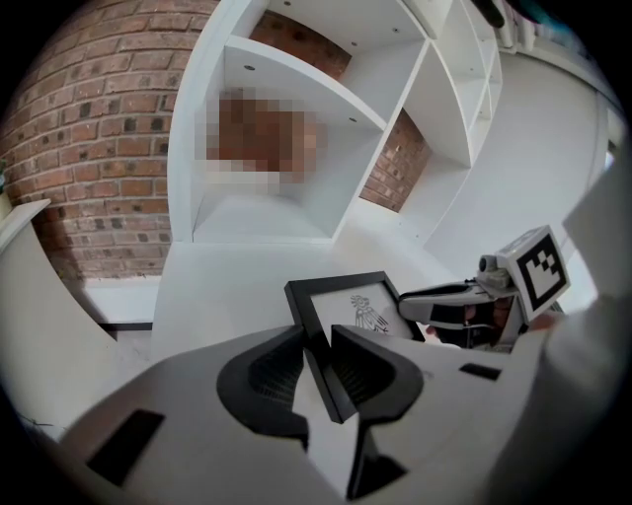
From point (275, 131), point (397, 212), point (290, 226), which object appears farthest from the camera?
point (397, 212)

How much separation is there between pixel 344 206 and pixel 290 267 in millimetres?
162

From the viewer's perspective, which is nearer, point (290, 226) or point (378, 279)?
point (378, 279)

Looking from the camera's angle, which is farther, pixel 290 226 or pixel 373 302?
pixel 290 226

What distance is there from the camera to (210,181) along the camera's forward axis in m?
0.31

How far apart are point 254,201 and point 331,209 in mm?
183

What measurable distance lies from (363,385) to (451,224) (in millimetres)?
907

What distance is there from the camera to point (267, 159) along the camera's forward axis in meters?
0.41

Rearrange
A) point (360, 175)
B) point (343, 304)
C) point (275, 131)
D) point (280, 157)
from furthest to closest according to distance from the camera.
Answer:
point (280, 157) > point (275, 131) > point (360, 175) > point (343, 304)

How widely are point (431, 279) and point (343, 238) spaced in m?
0.34

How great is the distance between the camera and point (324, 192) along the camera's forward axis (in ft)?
1.09

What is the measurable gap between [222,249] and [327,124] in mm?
366

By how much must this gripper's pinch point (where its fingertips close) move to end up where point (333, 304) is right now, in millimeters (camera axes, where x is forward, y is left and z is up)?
(23, -9, 6)

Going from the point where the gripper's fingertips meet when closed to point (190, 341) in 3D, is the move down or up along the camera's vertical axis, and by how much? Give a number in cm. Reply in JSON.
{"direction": "down", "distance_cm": 2.4}

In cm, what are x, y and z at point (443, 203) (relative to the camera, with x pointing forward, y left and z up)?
(62.0, -67.9, 26.0)

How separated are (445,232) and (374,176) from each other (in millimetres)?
485

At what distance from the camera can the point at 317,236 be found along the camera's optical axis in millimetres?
302

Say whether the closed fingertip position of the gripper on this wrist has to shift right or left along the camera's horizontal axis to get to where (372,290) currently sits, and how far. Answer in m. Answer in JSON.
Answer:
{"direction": "right", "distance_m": 0.058}

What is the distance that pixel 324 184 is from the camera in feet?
1.09

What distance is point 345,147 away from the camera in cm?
27.2

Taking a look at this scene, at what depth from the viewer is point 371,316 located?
143 mm

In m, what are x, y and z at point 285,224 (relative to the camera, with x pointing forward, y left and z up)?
(0.295, 0.059, 0.058)

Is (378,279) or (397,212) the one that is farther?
(397,212)

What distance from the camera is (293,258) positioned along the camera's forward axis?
240mm

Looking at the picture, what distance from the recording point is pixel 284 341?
3.20 inches

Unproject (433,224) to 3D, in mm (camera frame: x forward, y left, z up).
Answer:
(680, -642, 156)

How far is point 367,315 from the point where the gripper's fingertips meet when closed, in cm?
5.7
